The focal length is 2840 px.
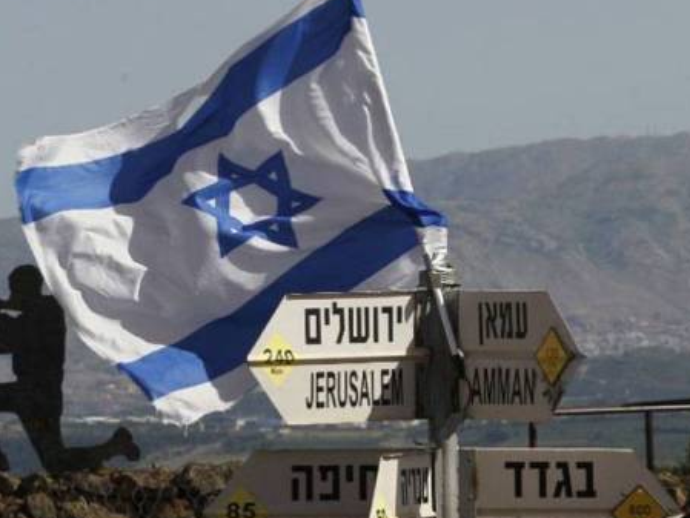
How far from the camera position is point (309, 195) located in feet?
56.1

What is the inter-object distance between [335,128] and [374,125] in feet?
1.11

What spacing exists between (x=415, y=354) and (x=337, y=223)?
7.91 meters

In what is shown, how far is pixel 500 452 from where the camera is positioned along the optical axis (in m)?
9.08

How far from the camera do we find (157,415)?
16.4 meters

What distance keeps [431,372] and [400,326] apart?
0.18 meters

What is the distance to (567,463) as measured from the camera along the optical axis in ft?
29.8

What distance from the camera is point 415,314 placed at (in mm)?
9055

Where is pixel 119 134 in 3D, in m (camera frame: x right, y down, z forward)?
(-1.40, -0.77, 17.62)

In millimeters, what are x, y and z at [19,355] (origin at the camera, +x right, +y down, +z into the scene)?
(-2080, 618, 18100)

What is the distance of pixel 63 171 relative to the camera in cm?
1767

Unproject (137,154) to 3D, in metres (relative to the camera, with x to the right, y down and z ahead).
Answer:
(-1.29, -0.65, 17.69)

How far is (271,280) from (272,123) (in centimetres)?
104

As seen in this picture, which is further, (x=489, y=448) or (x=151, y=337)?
(x=151, y=337)

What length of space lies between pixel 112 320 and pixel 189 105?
147 cm

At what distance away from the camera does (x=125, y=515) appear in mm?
15919

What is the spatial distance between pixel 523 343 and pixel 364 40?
8.19 metres

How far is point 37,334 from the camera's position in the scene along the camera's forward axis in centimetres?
1802

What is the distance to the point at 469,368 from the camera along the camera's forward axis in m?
8.94

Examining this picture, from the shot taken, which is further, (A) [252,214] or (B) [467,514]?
(A) [252,214]
